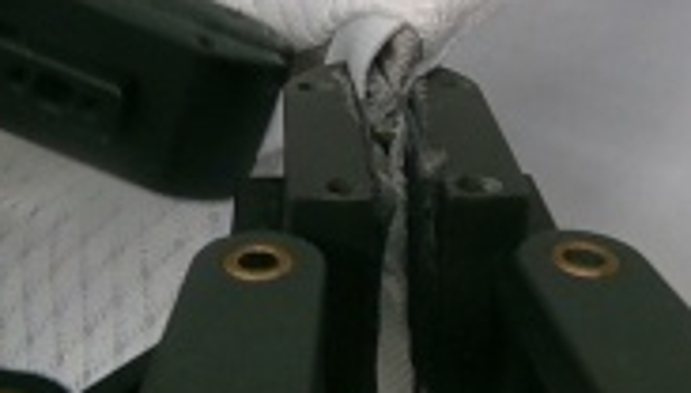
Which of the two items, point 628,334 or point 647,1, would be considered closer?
point 628,334

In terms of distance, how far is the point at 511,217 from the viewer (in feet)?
0.251

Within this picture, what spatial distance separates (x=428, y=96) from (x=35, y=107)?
2.07 inches

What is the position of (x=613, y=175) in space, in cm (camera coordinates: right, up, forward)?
(4.9, 0.4, 15.3)

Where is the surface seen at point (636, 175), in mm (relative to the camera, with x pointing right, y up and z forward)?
(53, 4, 152)

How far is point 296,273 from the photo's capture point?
0.069 metres

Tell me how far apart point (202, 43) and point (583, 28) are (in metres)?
0.100

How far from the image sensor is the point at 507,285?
0.244 ft

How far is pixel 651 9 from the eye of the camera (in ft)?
0.565

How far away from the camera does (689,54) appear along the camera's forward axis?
163 mm

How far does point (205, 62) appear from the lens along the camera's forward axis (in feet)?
0.341

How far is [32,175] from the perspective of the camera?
7.81 inches

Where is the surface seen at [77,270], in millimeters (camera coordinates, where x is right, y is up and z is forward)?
(-59, -16, 181)

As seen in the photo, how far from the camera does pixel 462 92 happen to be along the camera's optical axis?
3.81 inches

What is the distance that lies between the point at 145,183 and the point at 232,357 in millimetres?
57

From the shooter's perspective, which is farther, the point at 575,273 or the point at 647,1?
the point at 647,1

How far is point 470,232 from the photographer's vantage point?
3.02 inches

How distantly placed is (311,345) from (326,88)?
43 millimetres

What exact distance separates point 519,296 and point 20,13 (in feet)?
0.243

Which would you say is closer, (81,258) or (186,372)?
(186,372)

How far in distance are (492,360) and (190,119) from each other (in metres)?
0.050
